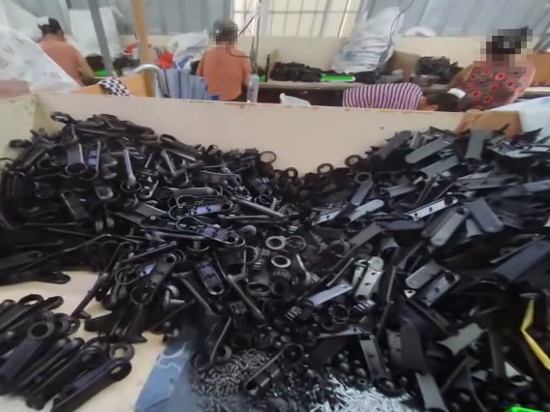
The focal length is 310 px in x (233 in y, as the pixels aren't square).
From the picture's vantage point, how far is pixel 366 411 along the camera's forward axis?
32.5 cm

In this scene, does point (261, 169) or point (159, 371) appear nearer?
point (159, 371)

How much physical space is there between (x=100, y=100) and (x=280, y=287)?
0.533m

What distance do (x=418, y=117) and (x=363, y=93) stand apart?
207.6 cm

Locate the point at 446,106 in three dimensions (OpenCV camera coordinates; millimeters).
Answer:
(992, -780, 2209)

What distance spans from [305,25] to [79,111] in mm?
2926

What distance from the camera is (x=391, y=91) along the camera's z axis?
2.365 meters

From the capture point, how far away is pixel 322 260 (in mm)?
452

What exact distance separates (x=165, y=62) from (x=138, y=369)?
3.087 metres

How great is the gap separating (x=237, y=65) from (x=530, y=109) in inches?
81.98

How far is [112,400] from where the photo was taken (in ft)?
0.933

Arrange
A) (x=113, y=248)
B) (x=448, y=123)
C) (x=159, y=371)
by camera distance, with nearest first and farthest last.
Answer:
(x=159, y=371), (x=113, y=248), (x=448, y=123)

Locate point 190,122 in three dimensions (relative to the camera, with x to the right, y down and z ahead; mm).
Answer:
(-157, -200, 564)

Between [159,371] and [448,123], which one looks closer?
[159,371]

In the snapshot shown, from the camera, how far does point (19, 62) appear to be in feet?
1.972

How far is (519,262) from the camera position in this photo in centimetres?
40.4

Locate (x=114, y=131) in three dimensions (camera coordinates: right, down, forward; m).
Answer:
(-0.270, -0.166, 0.491)

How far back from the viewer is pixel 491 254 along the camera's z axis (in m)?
0.445

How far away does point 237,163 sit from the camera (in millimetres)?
578

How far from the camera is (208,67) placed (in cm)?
221.5

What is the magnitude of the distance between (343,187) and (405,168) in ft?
0.328

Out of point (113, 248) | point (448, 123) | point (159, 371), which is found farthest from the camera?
point (448, 123)
